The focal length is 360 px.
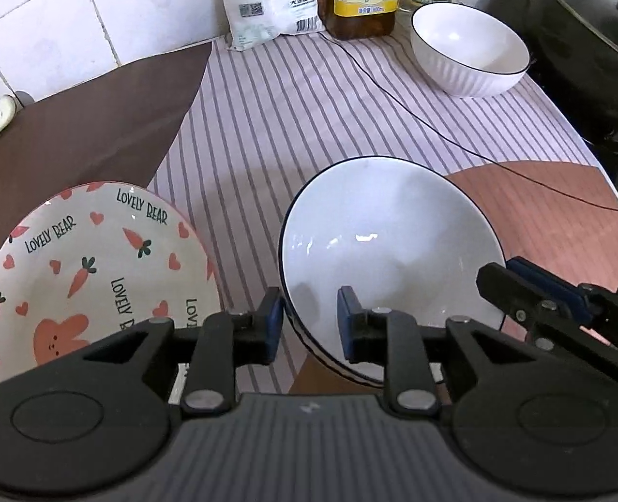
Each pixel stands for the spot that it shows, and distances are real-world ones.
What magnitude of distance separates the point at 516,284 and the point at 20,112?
51.5cm

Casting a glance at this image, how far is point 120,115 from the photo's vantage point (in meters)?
0.302

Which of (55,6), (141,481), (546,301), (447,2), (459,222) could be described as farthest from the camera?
(447,2)

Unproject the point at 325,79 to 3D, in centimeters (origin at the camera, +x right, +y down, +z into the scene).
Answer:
(1.6, -16.1, 31.2)

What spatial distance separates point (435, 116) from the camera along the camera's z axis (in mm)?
294

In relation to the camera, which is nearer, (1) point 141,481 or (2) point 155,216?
(1) point 141,481

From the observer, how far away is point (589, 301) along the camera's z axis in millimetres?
126

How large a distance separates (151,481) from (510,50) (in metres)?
0.394

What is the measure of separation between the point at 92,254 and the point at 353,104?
0.246 m

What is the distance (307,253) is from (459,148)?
0.186 meters

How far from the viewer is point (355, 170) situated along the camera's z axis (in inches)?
7.12

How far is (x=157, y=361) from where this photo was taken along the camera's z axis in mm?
77

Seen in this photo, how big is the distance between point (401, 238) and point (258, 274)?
0.326ft

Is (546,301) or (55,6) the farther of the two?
(55,6)

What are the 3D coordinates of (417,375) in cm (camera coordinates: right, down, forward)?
(2.3, 2.6, 7.0)

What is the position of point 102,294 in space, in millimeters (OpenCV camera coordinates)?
(-135, 32, 208)

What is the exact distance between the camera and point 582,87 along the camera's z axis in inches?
10.90

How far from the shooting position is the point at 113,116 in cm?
30.2

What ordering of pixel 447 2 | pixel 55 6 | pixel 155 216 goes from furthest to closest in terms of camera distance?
1. pixel 447 2
2. pixel 55 6
3. pixel 155 216

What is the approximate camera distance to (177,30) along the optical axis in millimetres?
328

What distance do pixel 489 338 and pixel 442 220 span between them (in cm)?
11.4

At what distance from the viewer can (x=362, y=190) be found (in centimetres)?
18.6
